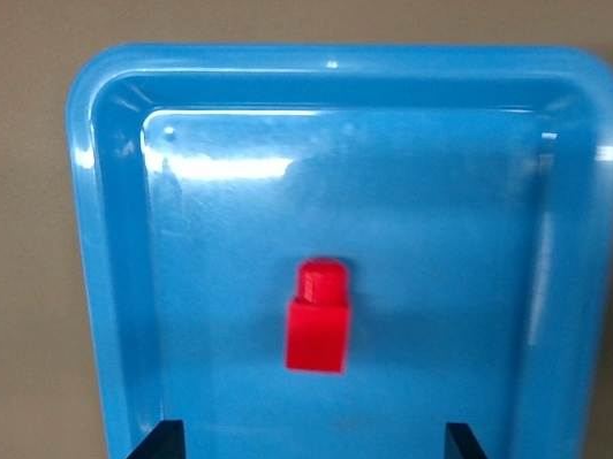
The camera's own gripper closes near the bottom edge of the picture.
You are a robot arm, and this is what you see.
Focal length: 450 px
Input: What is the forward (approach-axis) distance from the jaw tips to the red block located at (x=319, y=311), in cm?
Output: 7
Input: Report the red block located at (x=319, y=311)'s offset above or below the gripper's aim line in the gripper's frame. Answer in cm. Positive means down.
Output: -4
